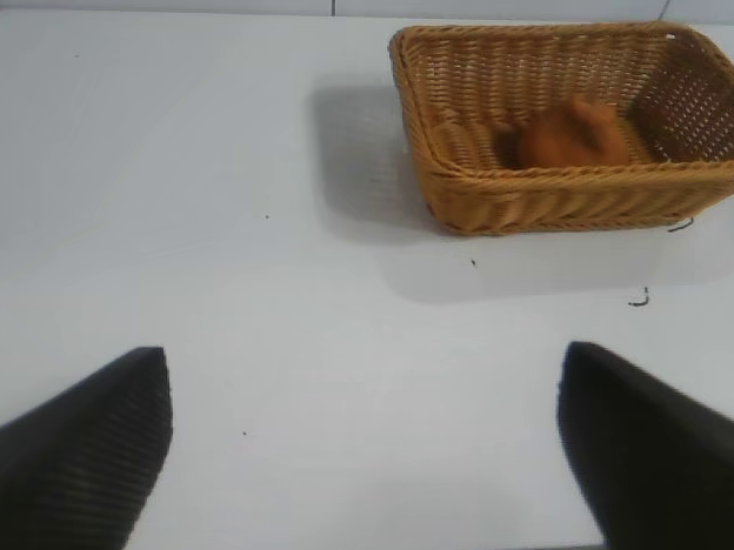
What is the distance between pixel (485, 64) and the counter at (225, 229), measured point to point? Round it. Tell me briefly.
The distance is about 26 centimetres.
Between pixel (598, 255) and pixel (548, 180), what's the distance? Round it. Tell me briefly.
My estimate is 11 centimetres.
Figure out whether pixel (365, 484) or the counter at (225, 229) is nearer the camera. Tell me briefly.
Pixel (365, 484) is nearer.
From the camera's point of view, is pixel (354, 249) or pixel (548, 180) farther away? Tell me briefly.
Pixel (354, 249) is the farther one.
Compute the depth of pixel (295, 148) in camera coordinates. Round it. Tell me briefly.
Approximately 53 centimetres.
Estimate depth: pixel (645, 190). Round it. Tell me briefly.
43 centimetres, roughly.
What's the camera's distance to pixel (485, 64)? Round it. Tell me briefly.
About 52 centimetres.
